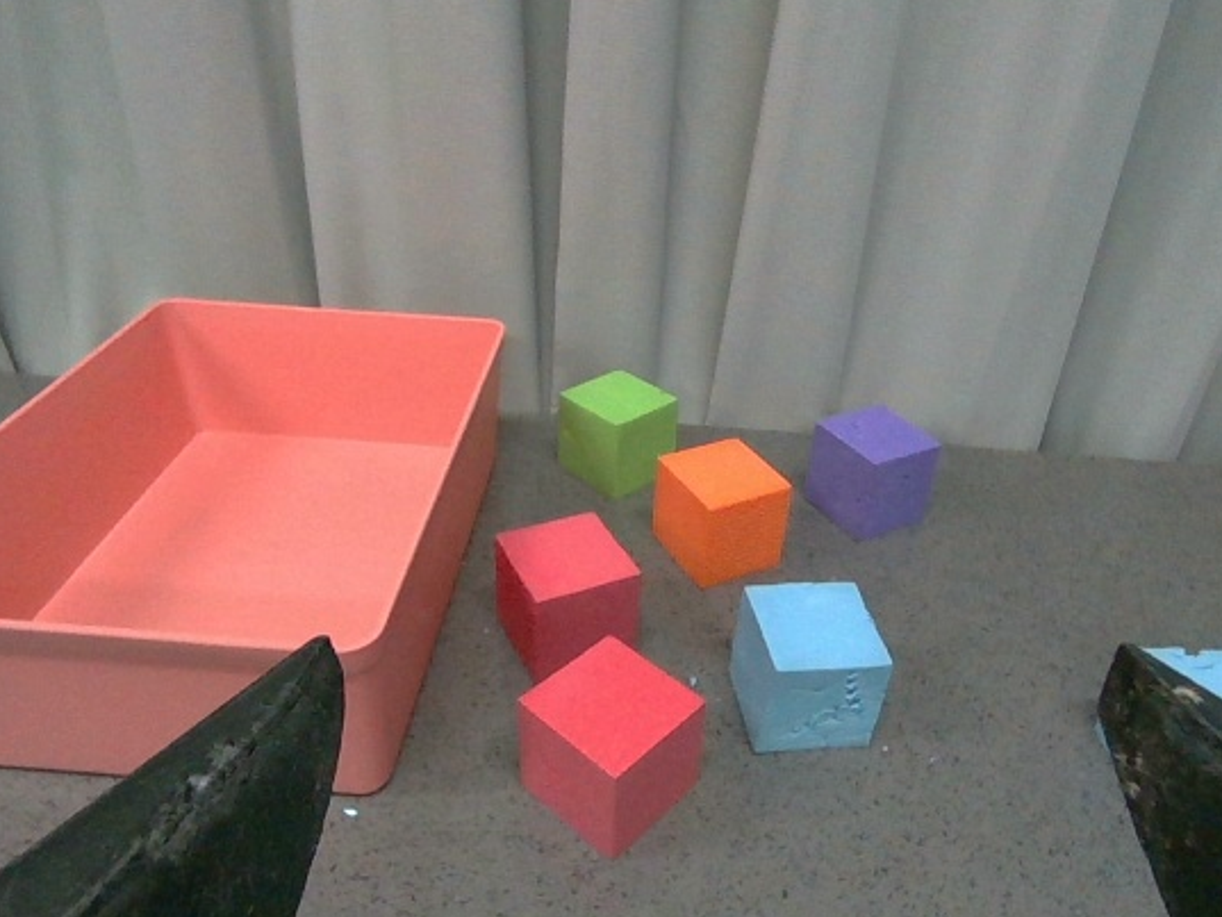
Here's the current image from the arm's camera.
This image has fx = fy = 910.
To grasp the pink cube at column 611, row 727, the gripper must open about 3 inches.
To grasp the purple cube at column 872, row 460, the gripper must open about 3 inches.
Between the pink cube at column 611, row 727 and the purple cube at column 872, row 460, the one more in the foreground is the pink cube.
